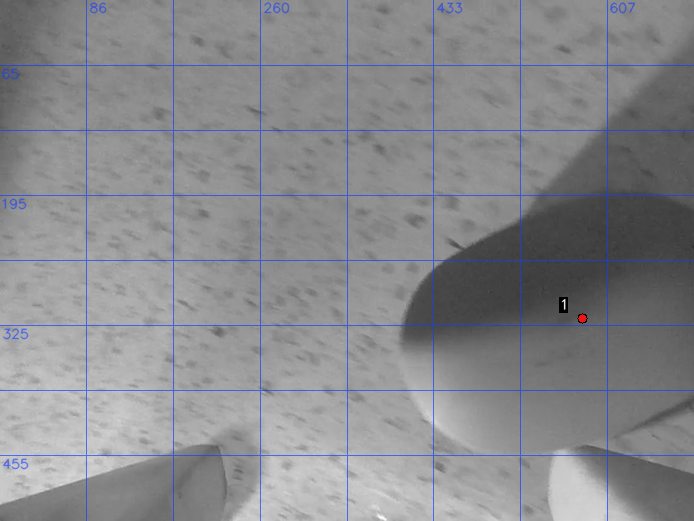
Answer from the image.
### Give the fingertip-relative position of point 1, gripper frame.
In gripper coordinates, the offset from the fingertips to point 1 is 3.2 centimetres to the right, 3.5 centimetres up and 0.2 centimetres back.

